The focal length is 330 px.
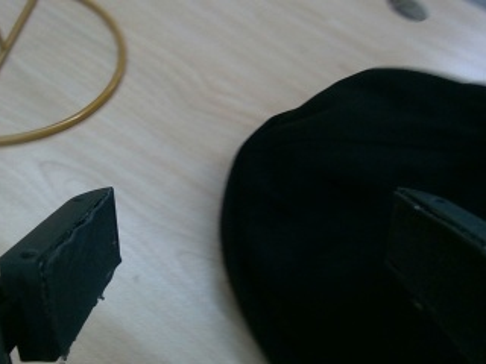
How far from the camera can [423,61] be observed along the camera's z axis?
0.339 metres

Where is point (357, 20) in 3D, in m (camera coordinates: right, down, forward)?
(0.118, -0.167, 0.346)

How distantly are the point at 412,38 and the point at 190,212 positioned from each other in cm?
31.0

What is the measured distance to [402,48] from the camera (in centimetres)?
34.0

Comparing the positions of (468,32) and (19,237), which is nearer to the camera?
(19,237)

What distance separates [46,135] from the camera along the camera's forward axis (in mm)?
196

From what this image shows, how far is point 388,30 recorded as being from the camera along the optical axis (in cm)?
35.0

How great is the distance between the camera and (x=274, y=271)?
15.8 cm

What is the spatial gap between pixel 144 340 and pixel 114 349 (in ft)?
0.047

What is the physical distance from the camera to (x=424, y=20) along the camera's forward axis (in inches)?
14.87

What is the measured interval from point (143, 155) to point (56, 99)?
71 millimetres

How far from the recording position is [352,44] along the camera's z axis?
1.060ft

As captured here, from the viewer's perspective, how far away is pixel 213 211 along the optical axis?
20.2 centimetres

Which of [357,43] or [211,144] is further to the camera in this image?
[357,43]

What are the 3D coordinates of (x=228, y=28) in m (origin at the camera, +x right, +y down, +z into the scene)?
(-0.013, -0.136, 0.289)

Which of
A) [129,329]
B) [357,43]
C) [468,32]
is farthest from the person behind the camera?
[468,32]

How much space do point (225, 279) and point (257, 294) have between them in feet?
0.084
